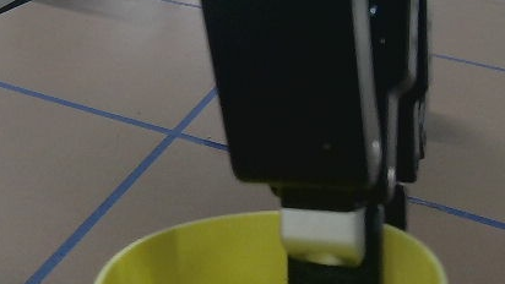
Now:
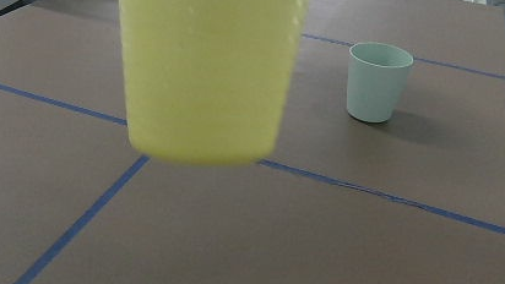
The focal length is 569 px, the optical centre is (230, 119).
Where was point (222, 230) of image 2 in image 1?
hidden
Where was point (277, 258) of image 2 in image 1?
hidden
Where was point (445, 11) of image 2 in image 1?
[455, 5]
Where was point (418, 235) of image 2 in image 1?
[435, 237]
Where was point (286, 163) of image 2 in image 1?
hidden
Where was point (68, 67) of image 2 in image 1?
[72, 65]
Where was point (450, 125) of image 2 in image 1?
[464, 122]
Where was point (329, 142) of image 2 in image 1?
hidden
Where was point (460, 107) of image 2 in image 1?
[474, 103]
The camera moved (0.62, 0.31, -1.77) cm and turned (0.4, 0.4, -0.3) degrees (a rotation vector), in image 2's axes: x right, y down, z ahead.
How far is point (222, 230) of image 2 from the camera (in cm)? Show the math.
Match in image 1: hidden, so can't triangulate
Depth by eye ≈ 52.1 cm
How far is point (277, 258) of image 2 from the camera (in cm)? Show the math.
Match in image 1: hidden, so can't triangulate
Depth by eye ≈ 49.6 cm
